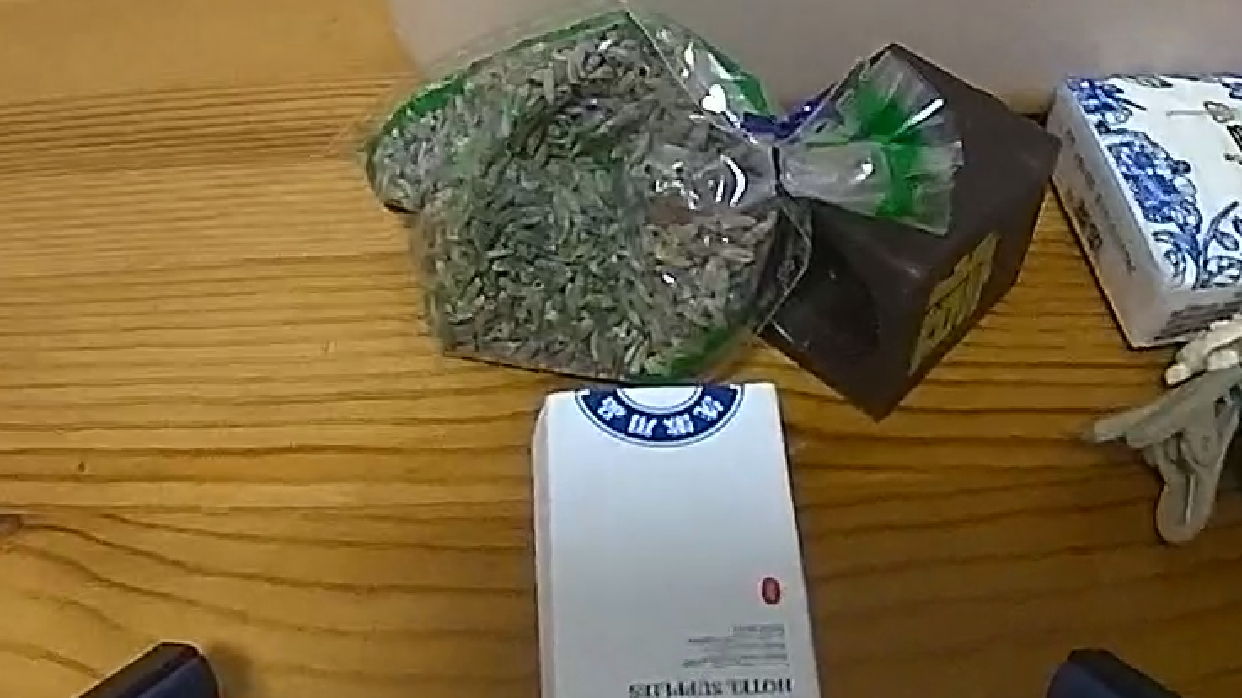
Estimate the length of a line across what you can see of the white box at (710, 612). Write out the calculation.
Actual size: about 3.2 cm
Edge pixels: (537, 627), (807, 604)
Apparent size = sqrt((807 - 537)^2 + (627 - 604)^2) = 271 px
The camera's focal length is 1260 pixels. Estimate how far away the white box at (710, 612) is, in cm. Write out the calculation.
Distance = focal length * actual size / apparent size = 1260 * 3.2 / 271 = 14.9 cm
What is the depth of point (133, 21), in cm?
24.0
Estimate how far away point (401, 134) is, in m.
0.181
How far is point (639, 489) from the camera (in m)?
0.154
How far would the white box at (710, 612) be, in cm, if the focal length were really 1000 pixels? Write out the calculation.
Distance = focal length * actual size / apparent size = 1000 * 3.2 / 271 = 11.8 cm
